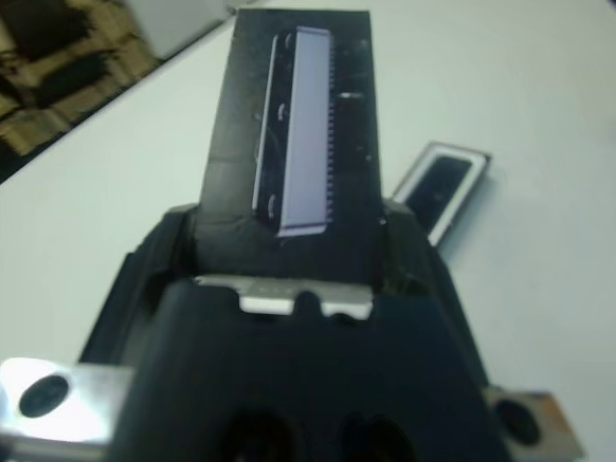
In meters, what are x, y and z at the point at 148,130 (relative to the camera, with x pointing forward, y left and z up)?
(0.454, 0.239, 0.151)

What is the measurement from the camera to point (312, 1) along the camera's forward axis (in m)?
0.618

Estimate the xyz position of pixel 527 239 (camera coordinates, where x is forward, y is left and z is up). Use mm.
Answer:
(228, -153, -6)

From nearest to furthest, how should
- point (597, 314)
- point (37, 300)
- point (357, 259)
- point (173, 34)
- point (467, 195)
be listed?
1. point (357, 259)
2. point (597, 314)
3. point (467, 195)
4. point (37, 300)
5. point (173, 34)

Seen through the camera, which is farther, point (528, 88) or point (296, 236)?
point (528, 88)

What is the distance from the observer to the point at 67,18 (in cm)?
197.2

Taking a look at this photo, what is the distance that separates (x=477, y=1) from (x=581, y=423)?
533mm

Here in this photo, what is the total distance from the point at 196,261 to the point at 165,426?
5.6 cm

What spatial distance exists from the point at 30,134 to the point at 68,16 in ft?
2.837

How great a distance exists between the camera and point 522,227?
234mm

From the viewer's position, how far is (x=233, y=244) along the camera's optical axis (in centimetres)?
9.1

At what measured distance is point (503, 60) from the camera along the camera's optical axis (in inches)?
14.19

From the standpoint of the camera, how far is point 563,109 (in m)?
0.297

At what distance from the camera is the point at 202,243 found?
0.091 metres

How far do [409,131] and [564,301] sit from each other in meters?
0.199

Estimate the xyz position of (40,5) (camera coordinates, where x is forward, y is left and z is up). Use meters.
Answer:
(1.839, 1.719, 1.459)

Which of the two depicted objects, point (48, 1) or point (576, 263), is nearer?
point (576, 263)

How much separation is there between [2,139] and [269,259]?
2.796 metres

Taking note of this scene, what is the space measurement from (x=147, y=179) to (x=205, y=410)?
397mm

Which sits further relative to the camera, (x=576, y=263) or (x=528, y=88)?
(x=528, y=88)

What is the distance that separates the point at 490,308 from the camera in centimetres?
20.5

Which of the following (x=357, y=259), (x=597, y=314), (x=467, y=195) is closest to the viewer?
(x=357, y=259)

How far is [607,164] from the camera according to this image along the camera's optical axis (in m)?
0.252
